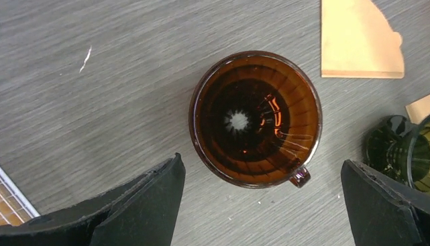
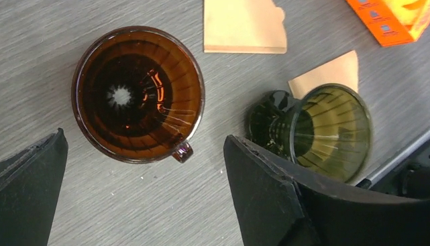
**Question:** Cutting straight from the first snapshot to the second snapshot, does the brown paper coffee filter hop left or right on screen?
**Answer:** Left

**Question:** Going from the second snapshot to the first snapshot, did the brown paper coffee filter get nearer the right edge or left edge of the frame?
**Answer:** Right edge

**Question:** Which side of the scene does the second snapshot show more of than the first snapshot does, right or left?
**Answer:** Right

